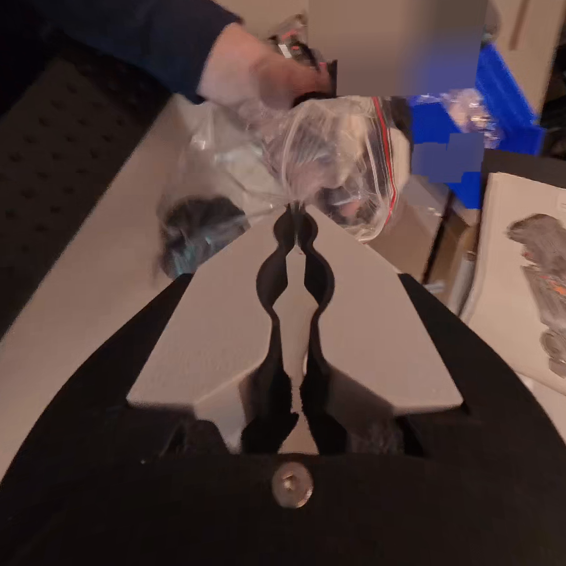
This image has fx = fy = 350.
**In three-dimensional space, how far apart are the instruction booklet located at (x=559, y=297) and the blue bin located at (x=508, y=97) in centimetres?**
49.4

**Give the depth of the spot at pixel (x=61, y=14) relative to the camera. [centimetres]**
27.7

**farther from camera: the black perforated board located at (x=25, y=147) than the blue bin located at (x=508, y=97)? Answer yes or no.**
no

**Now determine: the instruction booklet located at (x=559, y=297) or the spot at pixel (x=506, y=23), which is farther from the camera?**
spot at pixel (x=506, y=23)

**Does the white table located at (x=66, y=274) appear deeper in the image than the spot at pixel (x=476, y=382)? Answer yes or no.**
yes

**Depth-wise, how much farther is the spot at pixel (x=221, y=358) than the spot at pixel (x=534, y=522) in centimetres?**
2.3

